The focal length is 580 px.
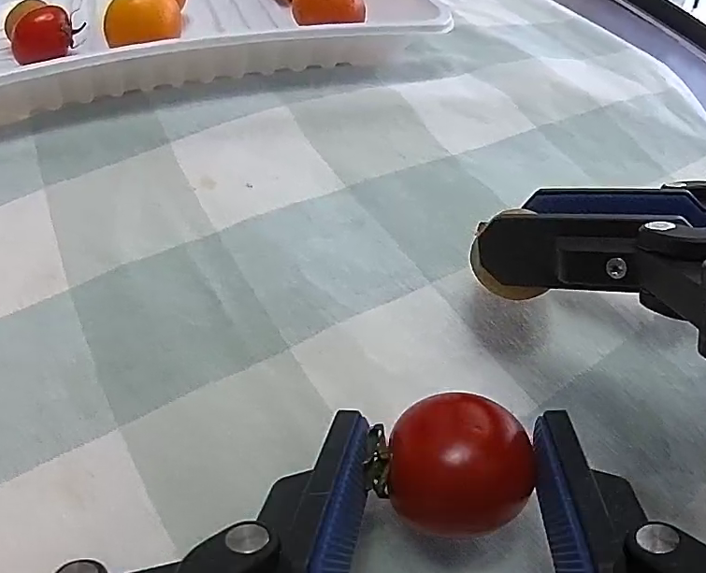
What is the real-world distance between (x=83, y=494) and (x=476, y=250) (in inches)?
5.36

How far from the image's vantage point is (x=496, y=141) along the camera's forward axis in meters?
0.26

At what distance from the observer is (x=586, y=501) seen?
0.276 feet

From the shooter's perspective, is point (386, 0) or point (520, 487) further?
point (386, 0)

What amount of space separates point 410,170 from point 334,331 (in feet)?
0.30

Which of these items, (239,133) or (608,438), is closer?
(608,438)

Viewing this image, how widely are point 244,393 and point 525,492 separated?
8.4cm

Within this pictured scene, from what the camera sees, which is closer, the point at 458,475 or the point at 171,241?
the point at 458,475

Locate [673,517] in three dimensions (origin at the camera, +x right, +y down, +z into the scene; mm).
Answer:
(91, 69, 140)

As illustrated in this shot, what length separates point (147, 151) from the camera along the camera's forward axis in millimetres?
228

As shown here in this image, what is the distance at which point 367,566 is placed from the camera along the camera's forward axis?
131 mm

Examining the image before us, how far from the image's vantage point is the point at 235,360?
168mm

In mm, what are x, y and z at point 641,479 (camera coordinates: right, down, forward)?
(84, 59, 149)

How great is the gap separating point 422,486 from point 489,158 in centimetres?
17.9

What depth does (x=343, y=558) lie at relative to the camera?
0.301 feet

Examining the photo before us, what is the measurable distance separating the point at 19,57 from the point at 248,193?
16.4cm

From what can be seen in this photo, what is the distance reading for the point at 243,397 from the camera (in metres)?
0.16

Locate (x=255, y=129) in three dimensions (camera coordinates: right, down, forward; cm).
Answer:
(-4.4, -6.8, 24.5)

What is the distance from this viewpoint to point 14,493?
130 millimetres

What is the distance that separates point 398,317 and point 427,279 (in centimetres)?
2.1

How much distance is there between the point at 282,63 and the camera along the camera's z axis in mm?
275

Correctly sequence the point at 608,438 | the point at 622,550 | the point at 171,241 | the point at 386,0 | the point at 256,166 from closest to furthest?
the point at 622,550 → the point at 608,438 → the point at 171,241 → the point at 256,166 → the point at 386,0

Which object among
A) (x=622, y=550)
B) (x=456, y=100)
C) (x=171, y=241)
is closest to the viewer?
(x=622, y=550)
